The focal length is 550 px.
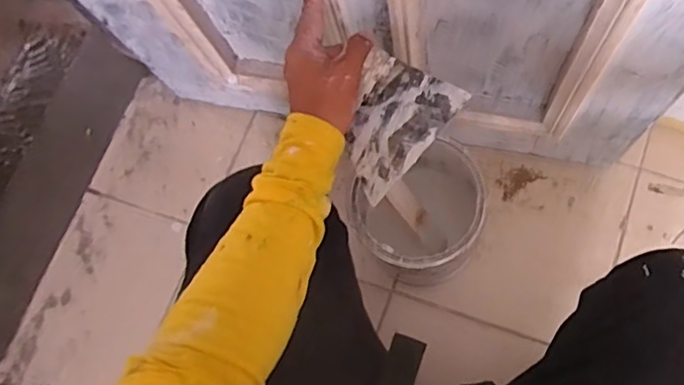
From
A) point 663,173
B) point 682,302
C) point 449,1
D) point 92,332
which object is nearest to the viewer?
point 682,302

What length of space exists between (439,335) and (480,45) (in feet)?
1.454

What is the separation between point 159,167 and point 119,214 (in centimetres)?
9.4

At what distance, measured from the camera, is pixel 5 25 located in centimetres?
145.4

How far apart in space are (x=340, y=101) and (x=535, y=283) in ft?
1.589

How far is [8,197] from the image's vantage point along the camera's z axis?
3.346 ft

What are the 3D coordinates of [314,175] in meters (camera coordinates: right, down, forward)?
(-0.020, -0.014, 0.486)

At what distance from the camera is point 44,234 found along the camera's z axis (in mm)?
1038

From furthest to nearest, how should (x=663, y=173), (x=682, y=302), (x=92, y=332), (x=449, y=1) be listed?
(x=92, y=332) > (x=663, y=173) > (x=449, y=1) > (x=682, y=302)

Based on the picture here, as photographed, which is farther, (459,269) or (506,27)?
(459,269)

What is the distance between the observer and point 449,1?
0.550 metres

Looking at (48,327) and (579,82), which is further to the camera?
(48,327)

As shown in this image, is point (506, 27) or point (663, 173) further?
point (663, 173)

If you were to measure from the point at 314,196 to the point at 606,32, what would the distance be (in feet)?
0.996

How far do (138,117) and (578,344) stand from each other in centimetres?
78.6

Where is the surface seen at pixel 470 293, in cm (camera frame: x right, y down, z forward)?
(20.3, 15.9, 83.0)

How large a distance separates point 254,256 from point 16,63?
1109 millimetres

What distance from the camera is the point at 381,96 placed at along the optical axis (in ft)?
1.683

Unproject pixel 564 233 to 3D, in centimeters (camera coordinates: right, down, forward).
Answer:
(34.6, 6.4, 80.5)

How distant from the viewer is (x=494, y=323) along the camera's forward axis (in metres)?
0.820

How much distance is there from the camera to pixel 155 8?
66.7 cm

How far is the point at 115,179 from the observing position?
96.8 cm

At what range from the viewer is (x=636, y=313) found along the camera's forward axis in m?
0.446
